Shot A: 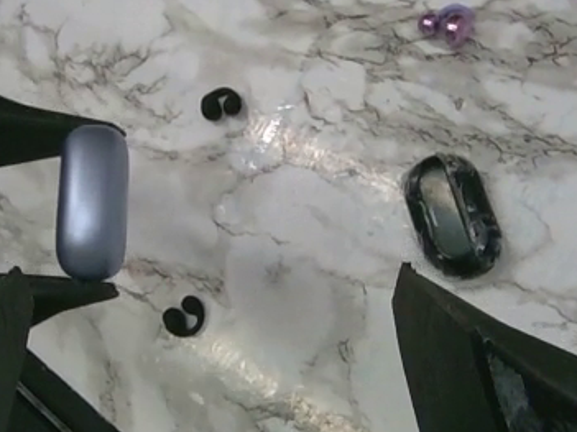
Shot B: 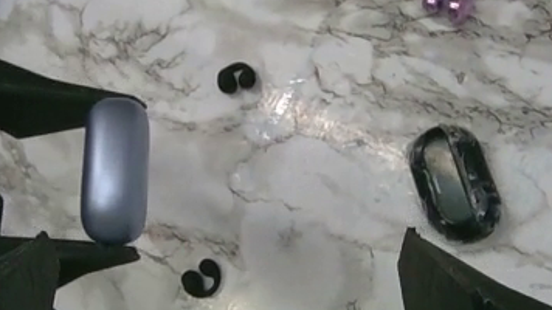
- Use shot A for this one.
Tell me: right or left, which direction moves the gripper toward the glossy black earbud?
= left
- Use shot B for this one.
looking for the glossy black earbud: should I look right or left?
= left
